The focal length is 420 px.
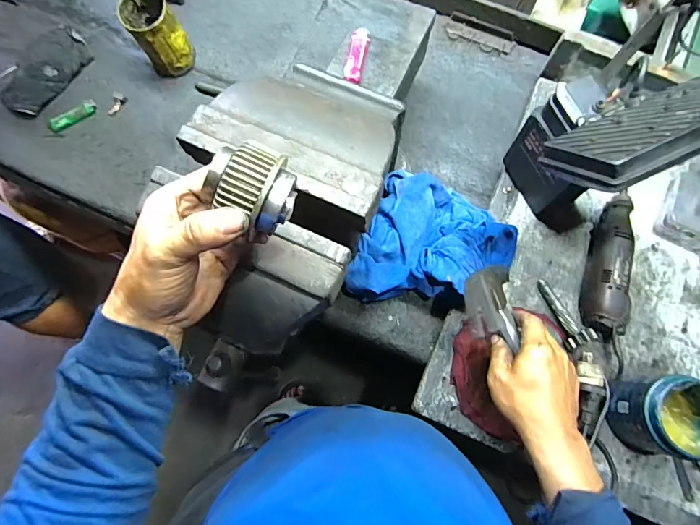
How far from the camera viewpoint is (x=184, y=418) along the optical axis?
4.416 ft

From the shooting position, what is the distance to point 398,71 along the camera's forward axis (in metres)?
0.563

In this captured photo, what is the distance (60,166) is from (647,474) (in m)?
0.977

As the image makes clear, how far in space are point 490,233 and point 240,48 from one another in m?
0.546

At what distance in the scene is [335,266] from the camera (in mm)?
370

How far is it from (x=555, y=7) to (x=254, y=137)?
2.629 feet

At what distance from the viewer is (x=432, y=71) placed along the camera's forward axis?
0.746 metres

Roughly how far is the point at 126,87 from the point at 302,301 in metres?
0.594

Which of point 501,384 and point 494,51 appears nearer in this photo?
point 501,384

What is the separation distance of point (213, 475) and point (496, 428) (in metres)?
0.374

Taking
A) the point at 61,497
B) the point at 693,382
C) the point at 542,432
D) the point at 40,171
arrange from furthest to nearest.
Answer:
the point at 40,171
the point at 693,382
the point at 542,432
the point at 61,497

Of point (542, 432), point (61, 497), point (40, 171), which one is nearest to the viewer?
point (61, 497)

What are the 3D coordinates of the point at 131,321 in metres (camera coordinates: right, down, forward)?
(-0.152, 0.041, 0.294)

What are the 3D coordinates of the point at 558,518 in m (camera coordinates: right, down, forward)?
(0.190, 0.232, 0.382)

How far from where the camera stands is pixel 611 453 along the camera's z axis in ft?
1.799

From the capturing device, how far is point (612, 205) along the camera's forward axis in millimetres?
609

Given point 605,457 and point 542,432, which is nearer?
point 542,432

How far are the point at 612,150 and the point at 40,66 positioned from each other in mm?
868

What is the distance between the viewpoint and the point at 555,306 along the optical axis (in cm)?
59.0

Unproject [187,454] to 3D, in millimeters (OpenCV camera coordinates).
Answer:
(-514, 608, 1336)

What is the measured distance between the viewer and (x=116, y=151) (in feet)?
2.312

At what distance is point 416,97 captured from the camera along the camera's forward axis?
0.733m

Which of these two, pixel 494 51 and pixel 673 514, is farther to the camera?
pixel 494 51
